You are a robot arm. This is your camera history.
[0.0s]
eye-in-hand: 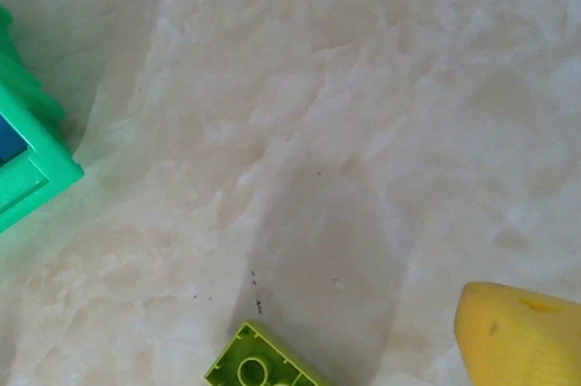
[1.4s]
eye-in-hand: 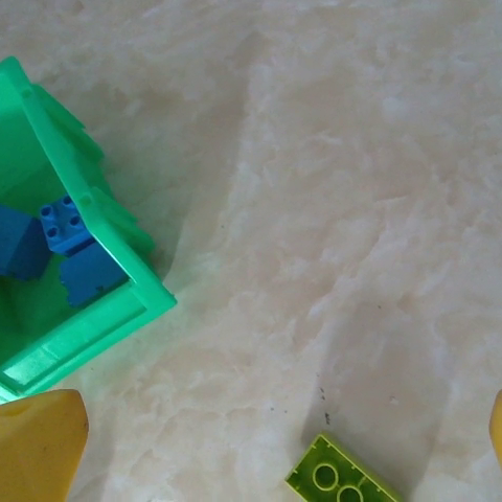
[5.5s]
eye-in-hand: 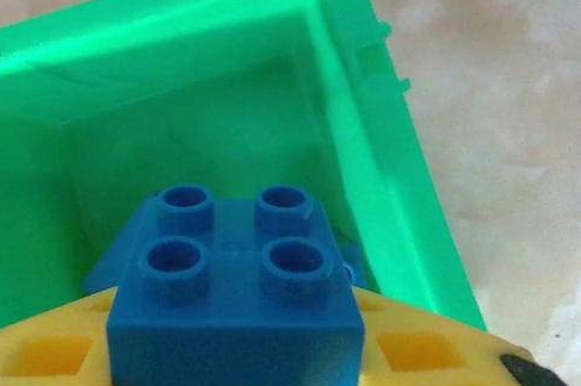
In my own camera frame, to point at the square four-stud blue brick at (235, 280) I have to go up.
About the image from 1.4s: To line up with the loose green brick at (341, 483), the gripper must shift right.
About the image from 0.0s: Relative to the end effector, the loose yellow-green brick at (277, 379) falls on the right.
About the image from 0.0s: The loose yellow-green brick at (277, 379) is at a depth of 8.1 in.
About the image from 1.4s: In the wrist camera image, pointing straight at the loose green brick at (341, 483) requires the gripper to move down.
